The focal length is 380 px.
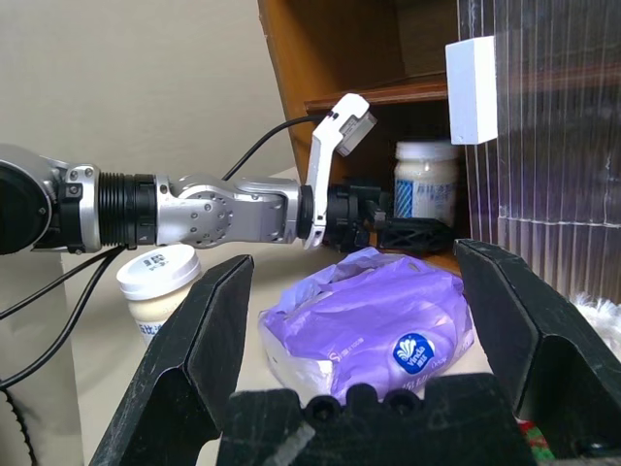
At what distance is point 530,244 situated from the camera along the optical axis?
233 mm

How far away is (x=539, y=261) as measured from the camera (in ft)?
0.760

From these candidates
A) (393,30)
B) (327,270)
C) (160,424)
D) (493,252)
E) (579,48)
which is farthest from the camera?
(393,30)

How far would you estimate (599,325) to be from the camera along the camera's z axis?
21.2cm

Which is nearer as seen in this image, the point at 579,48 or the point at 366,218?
the point at 579,48

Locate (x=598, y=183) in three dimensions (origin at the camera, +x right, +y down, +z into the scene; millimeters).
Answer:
(151, -25, 196)

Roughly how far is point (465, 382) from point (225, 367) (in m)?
0.048

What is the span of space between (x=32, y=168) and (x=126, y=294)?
0.096 metres

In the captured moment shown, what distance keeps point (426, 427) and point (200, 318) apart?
0.045 metres

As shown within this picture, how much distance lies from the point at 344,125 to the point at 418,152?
0.061m

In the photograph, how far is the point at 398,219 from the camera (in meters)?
0.311

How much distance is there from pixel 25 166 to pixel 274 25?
249 millimetres

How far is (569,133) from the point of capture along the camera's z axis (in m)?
0.200

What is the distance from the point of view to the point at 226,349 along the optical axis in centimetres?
8.3

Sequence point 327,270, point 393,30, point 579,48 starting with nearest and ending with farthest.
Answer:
1. point 579,48
2. point 327,270
3. point 393,30

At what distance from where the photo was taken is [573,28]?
0.186 metres

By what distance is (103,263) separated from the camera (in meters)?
0.286

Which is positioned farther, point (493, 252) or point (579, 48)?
point (579, 48)

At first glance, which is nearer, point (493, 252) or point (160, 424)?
point (160, 424)

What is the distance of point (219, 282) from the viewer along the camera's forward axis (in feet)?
0.292

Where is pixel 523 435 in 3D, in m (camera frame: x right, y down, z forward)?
(0.030, 0.028, 0.053)

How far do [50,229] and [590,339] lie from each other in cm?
28.3

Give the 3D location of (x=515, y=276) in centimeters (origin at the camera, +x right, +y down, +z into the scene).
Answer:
(4.4, 0.9, 8.0)
